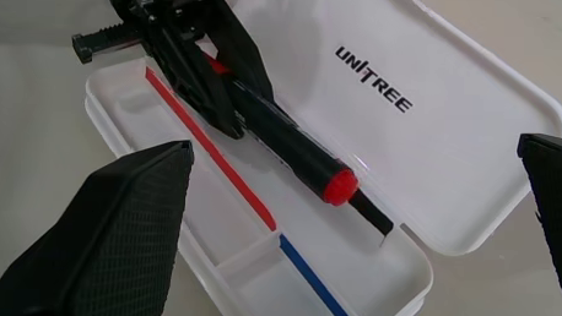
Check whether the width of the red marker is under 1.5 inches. yes
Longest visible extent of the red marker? ~3.5 inches
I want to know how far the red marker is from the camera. ~9.6 inches
